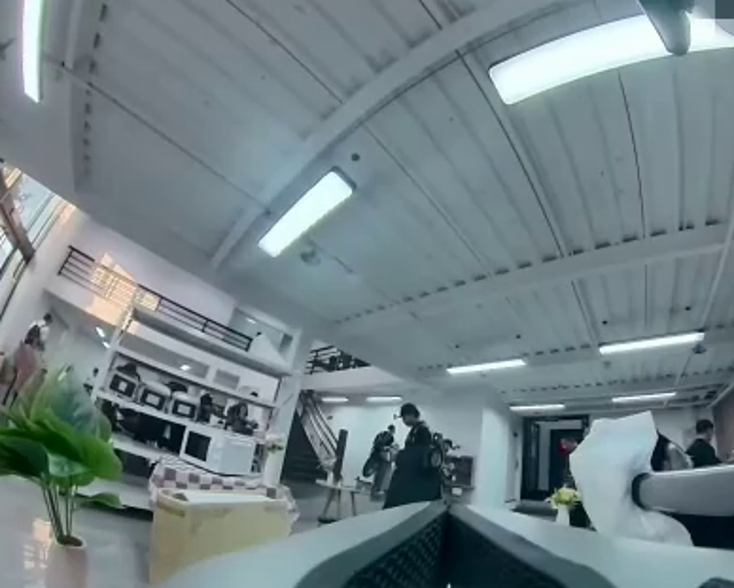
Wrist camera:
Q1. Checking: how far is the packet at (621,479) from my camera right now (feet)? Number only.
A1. 0.3

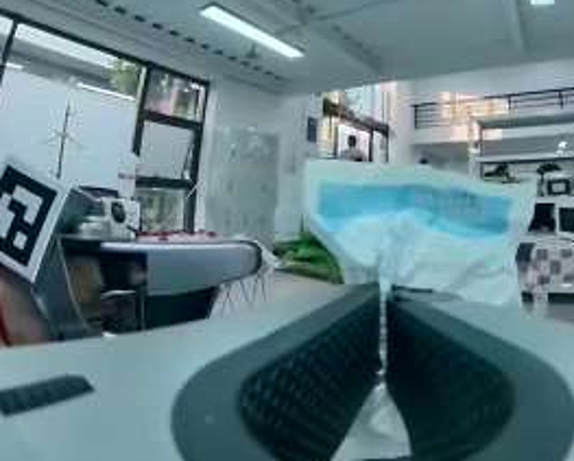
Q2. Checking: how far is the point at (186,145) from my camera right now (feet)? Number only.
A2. 15.7

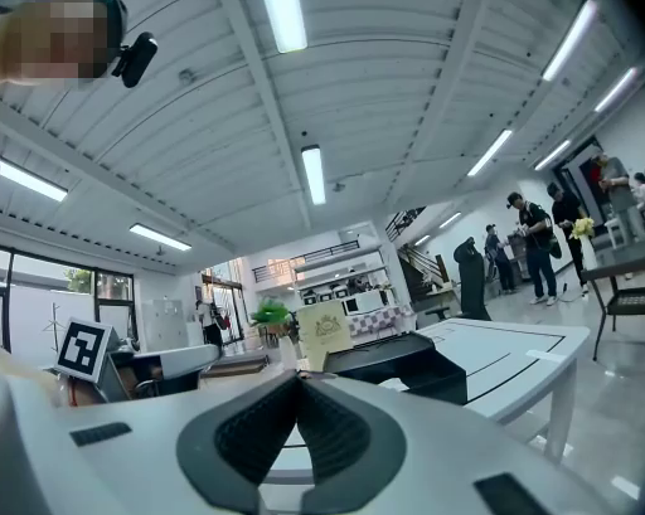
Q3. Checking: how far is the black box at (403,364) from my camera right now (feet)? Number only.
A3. 1.2

